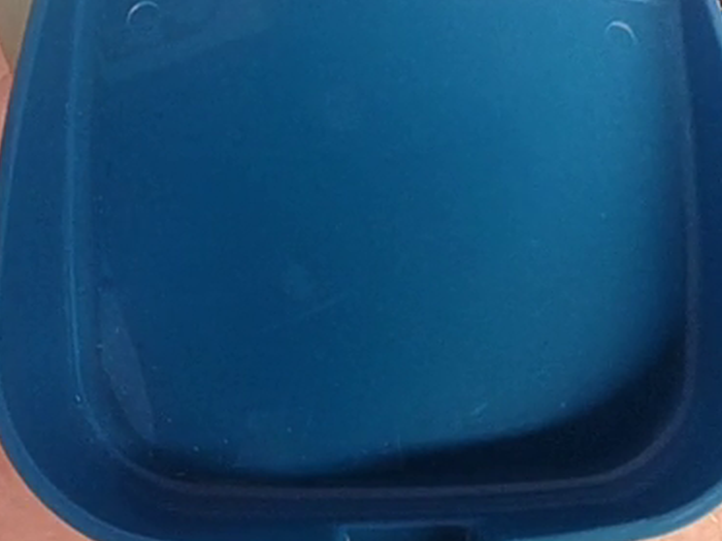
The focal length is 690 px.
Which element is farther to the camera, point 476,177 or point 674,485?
point 476,177

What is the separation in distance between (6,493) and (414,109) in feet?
1.05

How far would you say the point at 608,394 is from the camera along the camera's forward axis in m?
0.10

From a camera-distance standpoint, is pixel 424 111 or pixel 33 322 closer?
pixel 33 322

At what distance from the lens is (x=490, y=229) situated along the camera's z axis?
0.11 metres

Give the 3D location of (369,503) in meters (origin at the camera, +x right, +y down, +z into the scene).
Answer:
(0.001, 0.033, 0.094)

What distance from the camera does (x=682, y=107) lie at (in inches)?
4.42

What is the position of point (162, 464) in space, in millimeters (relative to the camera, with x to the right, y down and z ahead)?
(-31, 30, 100)

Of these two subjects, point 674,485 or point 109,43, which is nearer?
point 674,485

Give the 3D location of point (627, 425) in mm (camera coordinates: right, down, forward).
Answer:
(43, 25, 103)

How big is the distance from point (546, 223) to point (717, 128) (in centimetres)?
3.5

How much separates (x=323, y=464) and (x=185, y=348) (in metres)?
0.03

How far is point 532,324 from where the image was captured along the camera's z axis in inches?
4.16

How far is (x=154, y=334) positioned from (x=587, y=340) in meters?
0.07

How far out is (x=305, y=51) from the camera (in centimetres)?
11.1

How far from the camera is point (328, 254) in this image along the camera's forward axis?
0.11 m

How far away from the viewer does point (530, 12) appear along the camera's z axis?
0.11 m

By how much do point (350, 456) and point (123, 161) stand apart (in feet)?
0.19

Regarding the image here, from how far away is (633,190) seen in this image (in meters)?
0.11

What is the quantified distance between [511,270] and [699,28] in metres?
0.06

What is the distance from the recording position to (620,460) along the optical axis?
3.96 inches
